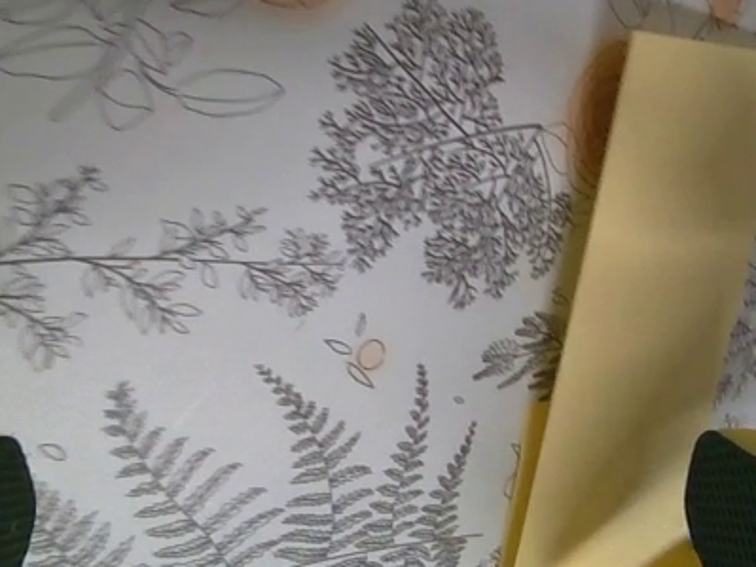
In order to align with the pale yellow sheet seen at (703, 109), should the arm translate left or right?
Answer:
Looks like right.
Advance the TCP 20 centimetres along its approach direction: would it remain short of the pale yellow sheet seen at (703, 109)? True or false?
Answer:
false
